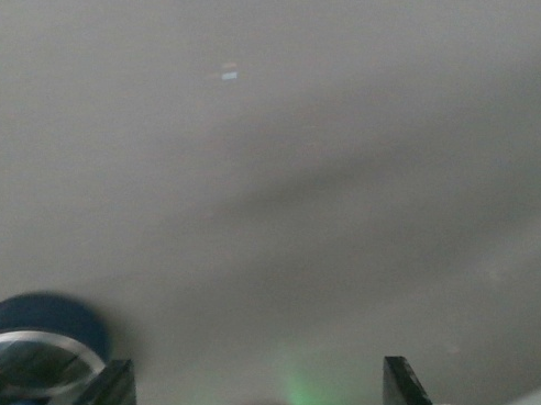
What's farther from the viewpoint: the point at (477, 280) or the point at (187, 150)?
point at (477, 280)
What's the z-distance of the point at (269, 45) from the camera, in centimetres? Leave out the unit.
47.7
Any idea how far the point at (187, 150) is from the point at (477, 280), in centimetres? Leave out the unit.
51.0
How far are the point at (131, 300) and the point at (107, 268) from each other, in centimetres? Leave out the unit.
5.4
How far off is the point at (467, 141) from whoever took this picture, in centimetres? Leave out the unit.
58.4
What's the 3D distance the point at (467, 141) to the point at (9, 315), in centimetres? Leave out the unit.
60.9
